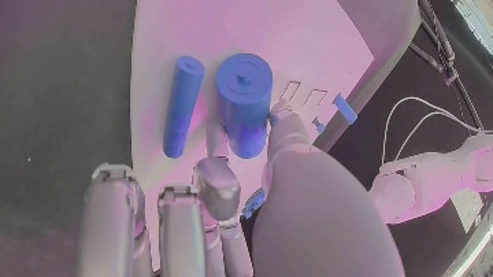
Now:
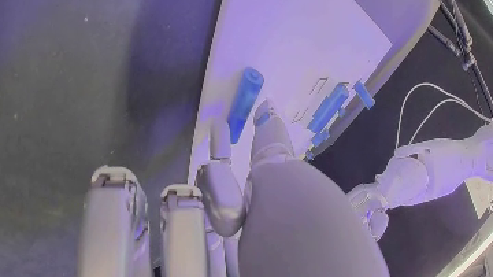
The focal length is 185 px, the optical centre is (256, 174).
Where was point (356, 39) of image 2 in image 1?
[334, 42]
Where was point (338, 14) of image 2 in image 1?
[310, 4]
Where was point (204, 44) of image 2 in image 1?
[131, 23]
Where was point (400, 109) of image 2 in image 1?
[385, 124]
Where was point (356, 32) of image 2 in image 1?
[334, 33]
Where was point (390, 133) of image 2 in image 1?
[374, 153]
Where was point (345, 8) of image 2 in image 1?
out of view
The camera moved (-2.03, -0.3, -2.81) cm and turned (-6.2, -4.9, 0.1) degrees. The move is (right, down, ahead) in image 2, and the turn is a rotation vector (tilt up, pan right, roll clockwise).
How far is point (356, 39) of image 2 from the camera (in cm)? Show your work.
Same point in image 1: (334, 42)
Lens distortion: too large to triangulate
Estimated depth ≈ 17.1 cm
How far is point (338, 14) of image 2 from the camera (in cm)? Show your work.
Same point in image 1: (310, 4)
Lens distortion: too large to triangulate
Estimated depth ≈ 12.1 cm
